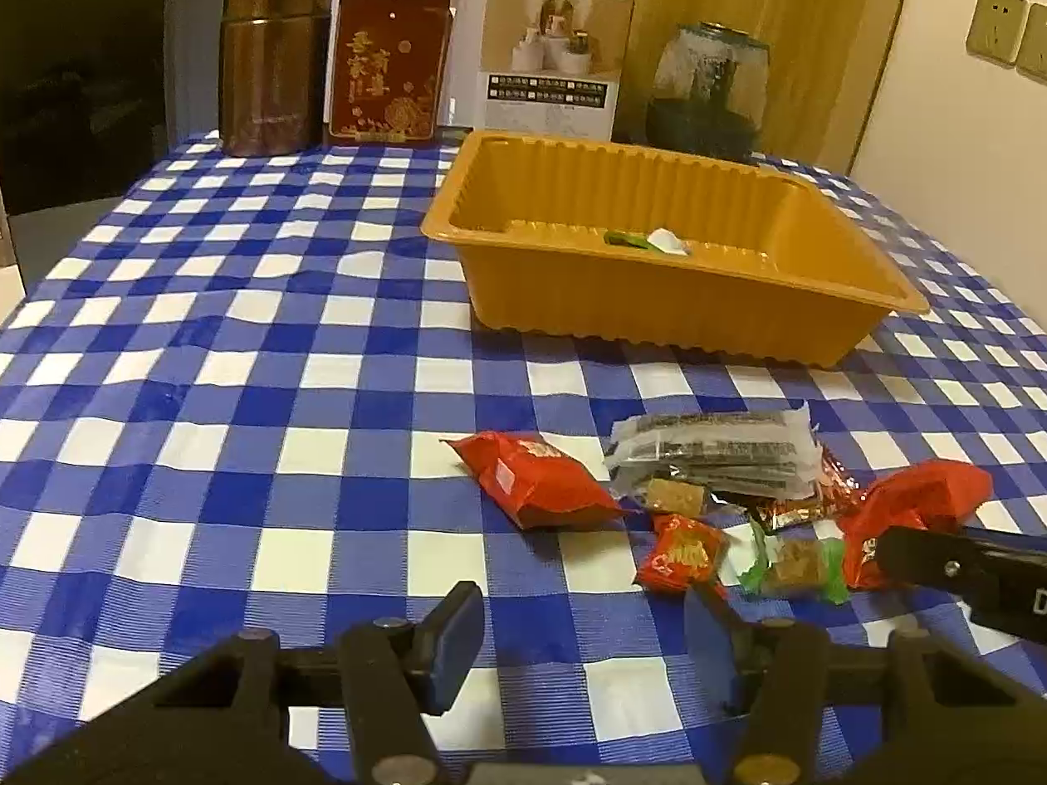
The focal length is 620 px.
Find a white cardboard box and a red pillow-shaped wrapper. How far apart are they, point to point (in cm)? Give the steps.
White cardboard box: pixel (554, 52), depth: about 48.0 cm
Red pillow-shaped wrapper: pixel (533, 480), depth: about 21.0 cm
Difference in the image plane: about 36.6 cm
Depth difference = 48.0 - 21.0 = 27.0 cm
Total distance = sqrt(difference in the image plane^2 + depth difference^2) = sqrt(36.6^2 + 27.0^2) = 45.5 cm
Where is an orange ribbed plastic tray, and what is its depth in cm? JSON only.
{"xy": [853, 268], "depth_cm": 36.6}
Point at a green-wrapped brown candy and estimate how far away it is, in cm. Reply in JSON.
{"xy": [795, 571], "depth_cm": 21.6}
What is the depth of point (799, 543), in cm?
22.4
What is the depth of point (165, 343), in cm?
26.7
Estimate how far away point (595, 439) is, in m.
0.28
